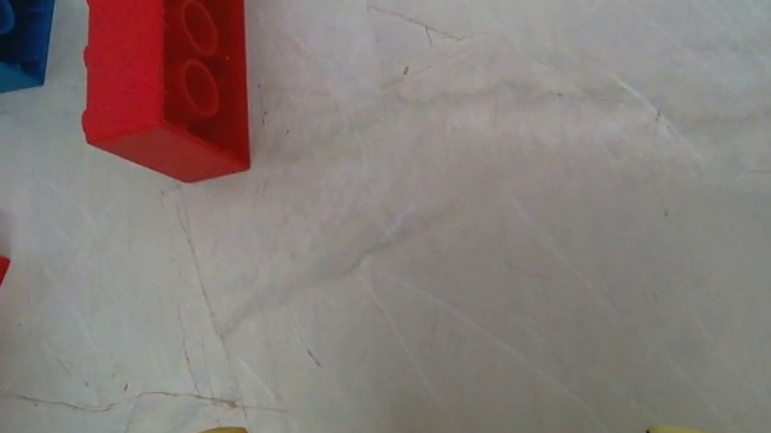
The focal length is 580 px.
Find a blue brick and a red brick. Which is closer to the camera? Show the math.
Blue brick: at (3, 18), depth: about 16.1 cm
Red brick: at (166, 30), depth: about 12.7 cm
Compare the depths: 12.7 < 16.1
Closer to the camera: red brick
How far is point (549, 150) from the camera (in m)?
0.125
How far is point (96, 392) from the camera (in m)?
0.146
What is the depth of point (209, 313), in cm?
14.1
